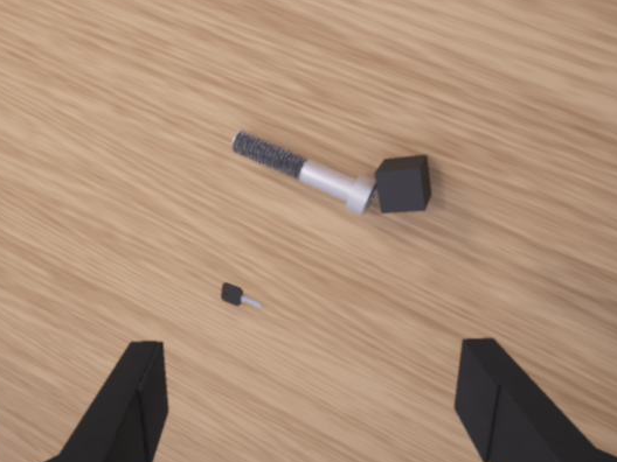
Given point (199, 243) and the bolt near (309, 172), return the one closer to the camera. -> bolt near (309, 172)
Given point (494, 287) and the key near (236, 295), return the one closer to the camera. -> point (494, 287)
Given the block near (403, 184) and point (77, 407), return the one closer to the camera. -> block near (403, 184)
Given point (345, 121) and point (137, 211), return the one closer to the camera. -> point (345, 121)
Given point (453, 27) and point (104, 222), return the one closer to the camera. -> point (453, 27)
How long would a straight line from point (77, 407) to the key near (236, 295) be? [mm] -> 386
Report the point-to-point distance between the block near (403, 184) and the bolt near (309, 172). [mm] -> 75
